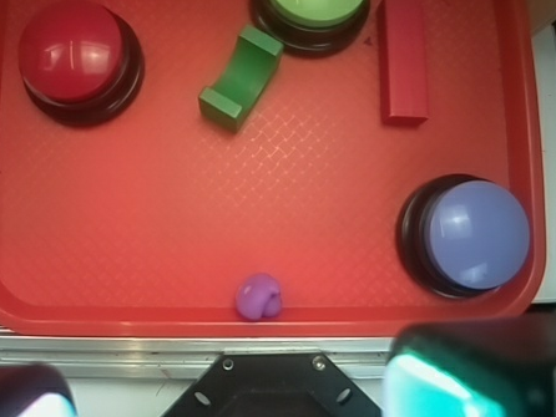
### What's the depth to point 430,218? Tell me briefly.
Point 430,218 lies at roughly 27.8 centimetres from the camera.

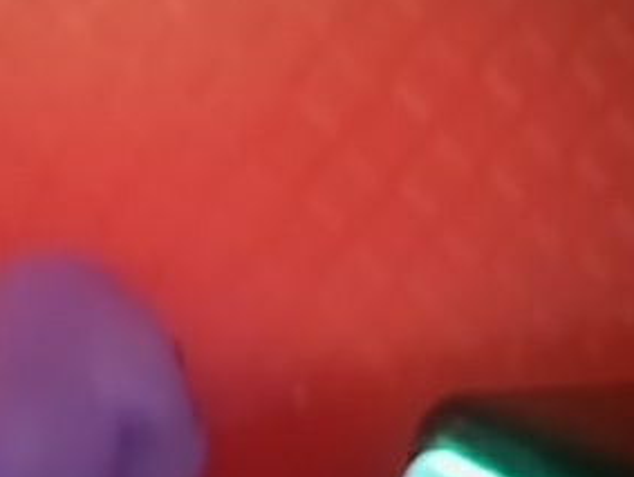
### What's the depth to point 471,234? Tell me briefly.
Point 471,234 lies at roughly 9.6 centimetres from the camera.

